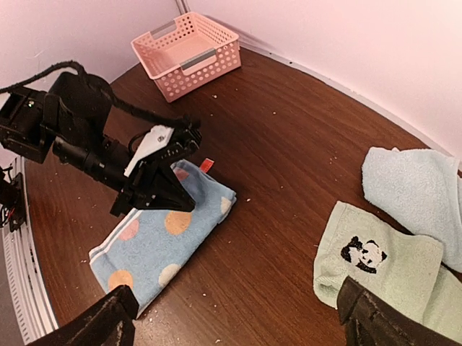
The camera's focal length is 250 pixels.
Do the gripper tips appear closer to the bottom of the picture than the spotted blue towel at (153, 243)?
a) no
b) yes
b)

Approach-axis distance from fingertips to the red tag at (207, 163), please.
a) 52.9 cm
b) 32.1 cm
b)

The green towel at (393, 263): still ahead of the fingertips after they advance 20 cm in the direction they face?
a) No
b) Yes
a)

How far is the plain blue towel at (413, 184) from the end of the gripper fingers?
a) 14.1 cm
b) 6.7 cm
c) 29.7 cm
c)

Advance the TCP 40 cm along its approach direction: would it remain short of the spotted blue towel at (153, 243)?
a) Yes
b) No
b)

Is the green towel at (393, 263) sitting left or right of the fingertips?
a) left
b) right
b)

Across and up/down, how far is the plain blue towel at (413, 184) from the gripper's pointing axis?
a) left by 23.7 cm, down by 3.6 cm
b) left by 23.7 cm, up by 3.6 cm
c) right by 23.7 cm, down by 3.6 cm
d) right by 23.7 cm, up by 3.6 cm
c)

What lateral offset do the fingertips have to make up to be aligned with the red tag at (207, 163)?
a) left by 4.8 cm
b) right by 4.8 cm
a)

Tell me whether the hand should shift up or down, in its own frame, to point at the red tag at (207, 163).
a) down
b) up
a)

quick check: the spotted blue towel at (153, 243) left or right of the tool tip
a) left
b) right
a)

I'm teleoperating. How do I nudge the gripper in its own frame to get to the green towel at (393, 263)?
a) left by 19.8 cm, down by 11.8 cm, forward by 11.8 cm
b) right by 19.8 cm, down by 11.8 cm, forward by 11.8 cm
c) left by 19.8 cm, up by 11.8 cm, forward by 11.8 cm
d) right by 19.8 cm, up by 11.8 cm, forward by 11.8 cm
b)

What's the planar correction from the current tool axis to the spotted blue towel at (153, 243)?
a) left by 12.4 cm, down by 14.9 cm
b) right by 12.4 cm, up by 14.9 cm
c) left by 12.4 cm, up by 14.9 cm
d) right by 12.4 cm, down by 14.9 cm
a)

